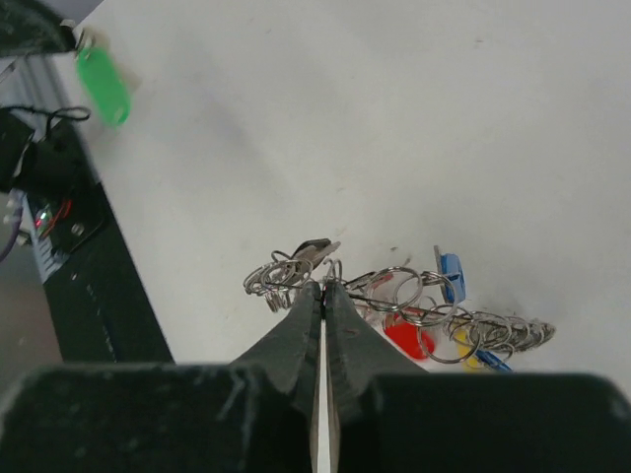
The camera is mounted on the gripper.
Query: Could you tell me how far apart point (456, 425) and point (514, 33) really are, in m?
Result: The actual distance between point (456, 425) and point (514, 33) is close to 0.430 meters.
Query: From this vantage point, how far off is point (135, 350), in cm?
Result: The distance from the camera to point (135, 350) is 43.6 centimeters.
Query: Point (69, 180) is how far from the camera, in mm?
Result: The camera is separated from point (69, 180) by 539 millimeters.
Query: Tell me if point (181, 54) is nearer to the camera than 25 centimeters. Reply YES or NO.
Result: NO
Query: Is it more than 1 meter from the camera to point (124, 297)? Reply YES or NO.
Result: NO
